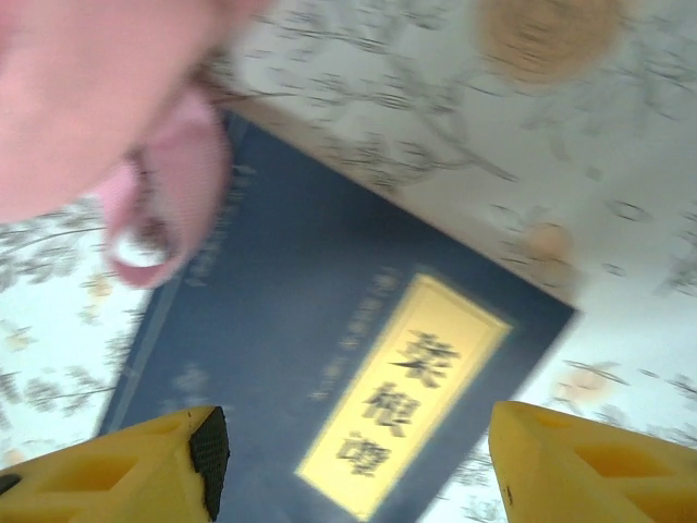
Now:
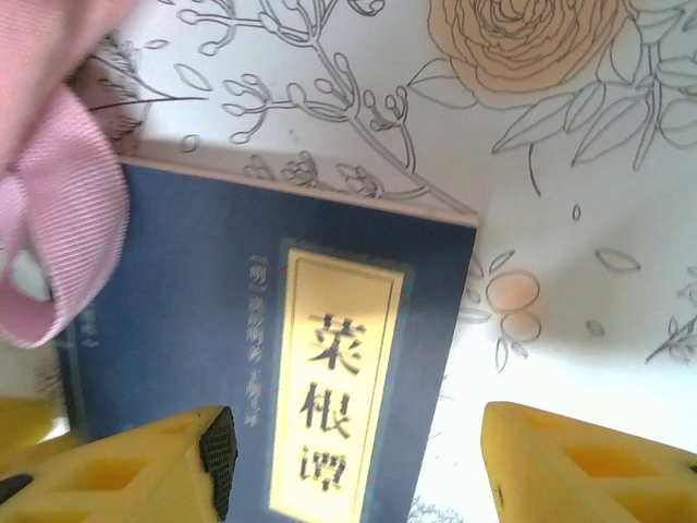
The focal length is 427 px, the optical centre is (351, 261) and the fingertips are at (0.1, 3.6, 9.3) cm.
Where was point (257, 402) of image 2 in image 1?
[333, 383]
